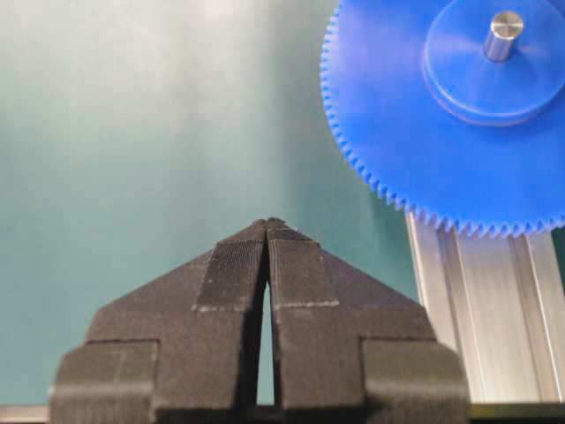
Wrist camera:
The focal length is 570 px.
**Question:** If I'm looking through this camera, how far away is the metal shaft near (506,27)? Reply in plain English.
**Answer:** Somewhere near 219 millimeters.

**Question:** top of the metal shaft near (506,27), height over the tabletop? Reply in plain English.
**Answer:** It reaches 78 millimeters.

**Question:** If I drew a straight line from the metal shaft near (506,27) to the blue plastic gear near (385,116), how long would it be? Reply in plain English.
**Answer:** About 58 millimeters.

